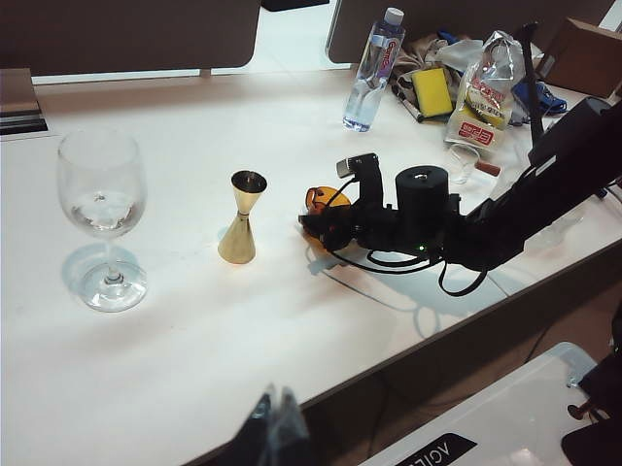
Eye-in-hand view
If a robot told to pick up whichever of the yellow sponge at (429, 82) or the jigger at (236, 248) is on the right grabbed the wrong one, which did it grab?
The jigger
Which direction, right or left in the image, do you nudge the jigger at (236, 248) to move it farther from the snack packet at (478, 121)?
Left
Pushing the yellow sponge at (429, 82) from its left side in the image, would it travel toward the middle or the edge of the photo?
The edge
